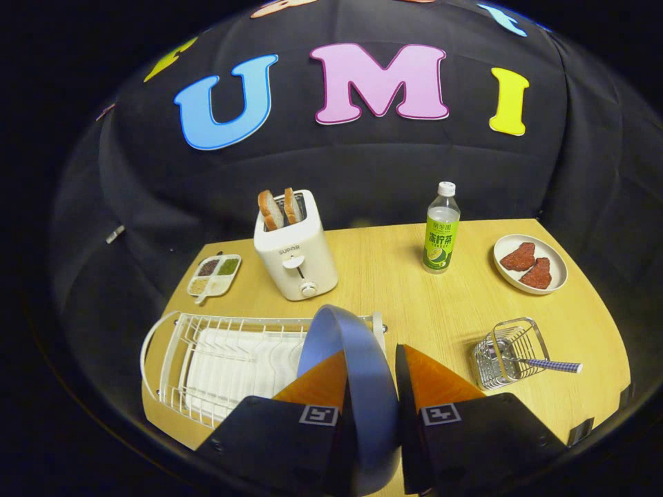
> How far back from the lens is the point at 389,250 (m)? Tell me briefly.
The point at 389,250 is at a depth of 0.526 m.
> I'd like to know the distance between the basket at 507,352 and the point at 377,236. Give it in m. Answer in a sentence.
The segment joining the basket at 507,352 and the point at 377,236 has a length of 0.436 m.
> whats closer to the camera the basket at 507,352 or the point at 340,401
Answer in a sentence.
For the basket at 507,352 versus the point at 340,401, closer to the camera is the point at 340,401.
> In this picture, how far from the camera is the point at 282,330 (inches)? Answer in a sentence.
The camera sees the point at 282,330 at a depth of 14.9 in.
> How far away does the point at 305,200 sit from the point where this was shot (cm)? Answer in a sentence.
The point at 305,200 has a depth from the camera of 45.3 cm.
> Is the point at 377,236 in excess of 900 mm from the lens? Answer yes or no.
no
